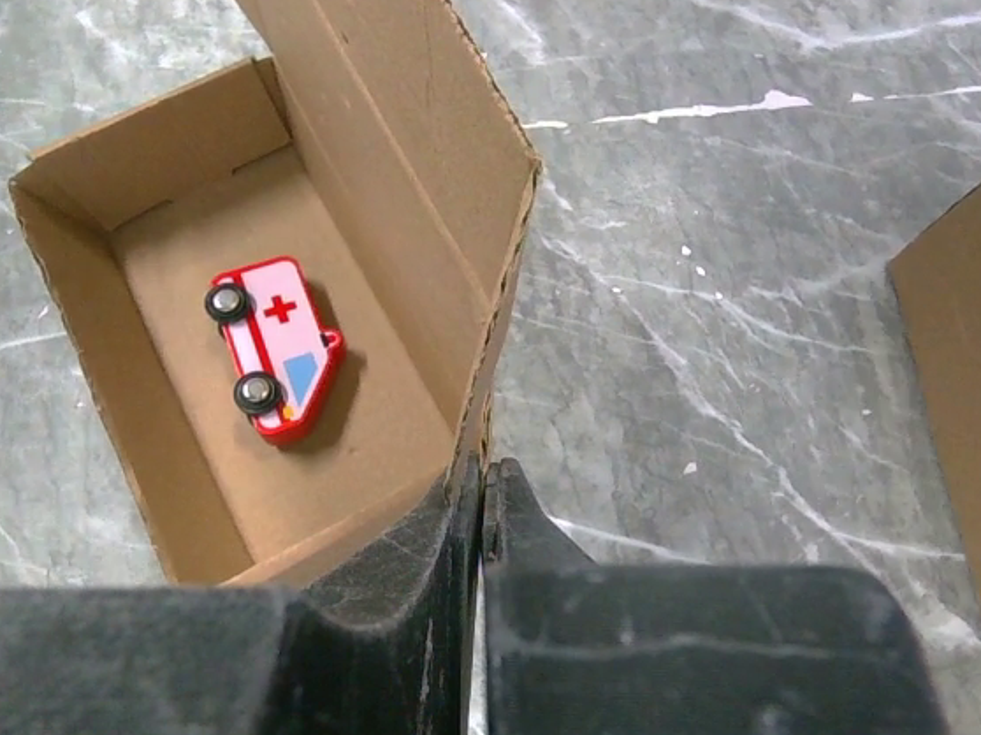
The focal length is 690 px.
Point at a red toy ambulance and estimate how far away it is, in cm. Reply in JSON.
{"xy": [287, 357], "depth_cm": 25.8}
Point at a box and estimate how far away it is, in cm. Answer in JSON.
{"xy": [370, 155], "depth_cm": 18.0}
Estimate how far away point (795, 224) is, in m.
0.298
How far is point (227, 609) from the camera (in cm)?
3.3
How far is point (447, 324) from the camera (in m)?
0.188
